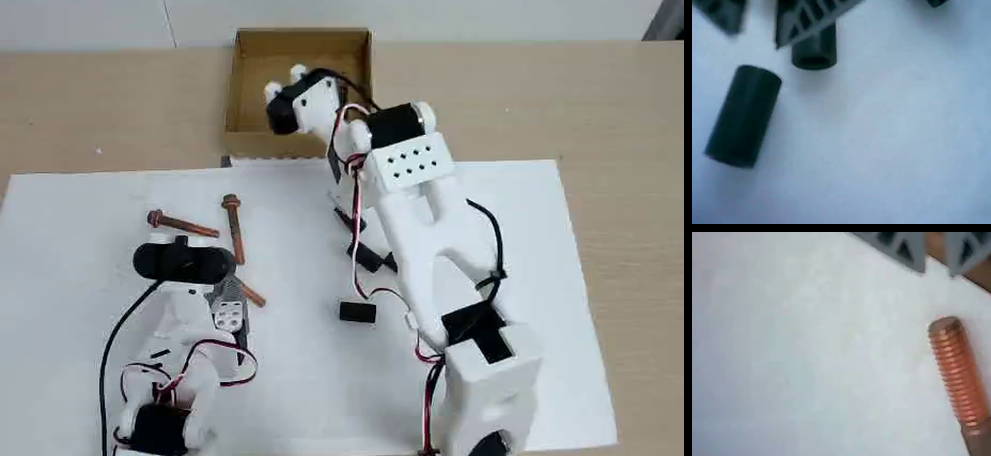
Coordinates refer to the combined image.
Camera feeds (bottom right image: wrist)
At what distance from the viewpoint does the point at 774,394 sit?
0.577 feet

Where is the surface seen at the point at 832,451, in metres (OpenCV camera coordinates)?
(-0.005, 0.055, 0.169)

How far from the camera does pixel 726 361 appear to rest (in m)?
0.18

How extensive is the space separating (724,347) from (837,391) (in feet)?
0.22

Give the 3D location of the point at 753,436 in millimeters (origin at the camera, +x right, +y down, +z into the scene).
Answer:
(-46, 48, 170)

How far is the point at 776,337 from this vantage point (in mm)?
185

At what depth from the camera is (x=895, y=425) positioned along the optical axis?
0.569 ft

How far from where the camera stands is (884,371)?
182 millimetres

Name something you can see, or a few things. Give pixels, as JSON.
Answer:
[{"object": "threaded bolt", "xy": [961, 381]}]

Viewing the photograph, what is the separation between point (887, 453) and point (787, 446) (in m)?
0.05

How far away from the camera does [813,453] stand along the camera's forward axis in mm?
168

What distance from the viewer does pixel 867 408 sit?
0.17 meters

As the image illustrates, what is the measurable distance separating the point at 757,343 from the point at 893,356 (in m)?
0.08

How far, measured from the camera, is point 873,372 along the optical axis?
0.18 meters

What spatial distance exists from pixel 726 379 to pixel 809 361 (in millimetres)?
47
